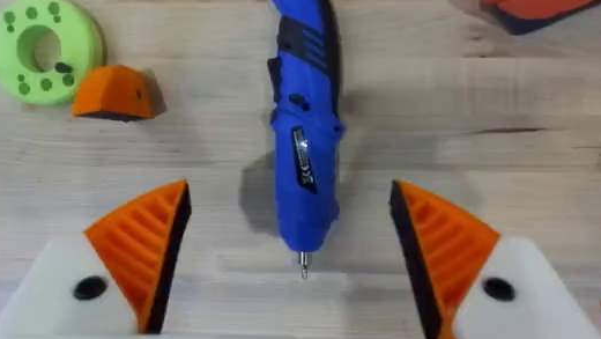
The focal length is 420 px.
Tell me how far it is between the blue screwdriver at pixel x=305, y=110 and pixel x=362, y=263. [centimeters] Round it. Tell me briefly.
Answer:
About 14 cm apart.
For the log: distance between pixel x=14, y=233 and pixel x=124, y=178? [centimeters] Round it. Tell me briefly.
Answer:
11 cm
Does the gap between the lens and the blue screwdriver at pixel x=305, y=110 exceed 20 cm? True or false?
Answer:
true
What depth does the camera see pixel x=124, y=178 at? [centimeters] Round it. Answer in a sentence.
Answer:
That's 36 cm.
